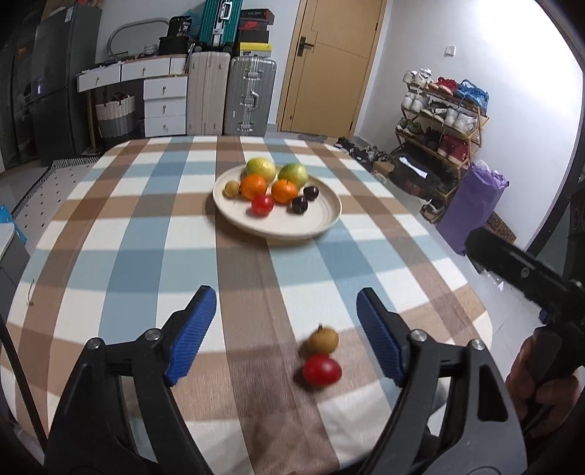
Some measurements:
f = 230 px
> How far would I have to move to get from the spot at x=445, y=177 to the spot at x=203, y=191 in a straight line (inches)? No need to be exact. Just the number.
64
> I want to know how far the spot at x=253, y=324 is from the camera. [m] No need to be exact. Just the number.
0.20
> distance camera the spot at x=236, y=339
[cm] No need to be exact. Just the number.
18
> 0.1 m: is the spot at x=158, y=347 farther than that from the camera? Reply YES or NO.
NO
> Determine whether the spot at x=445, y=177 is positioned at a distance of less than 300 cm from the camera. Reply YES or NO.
YES
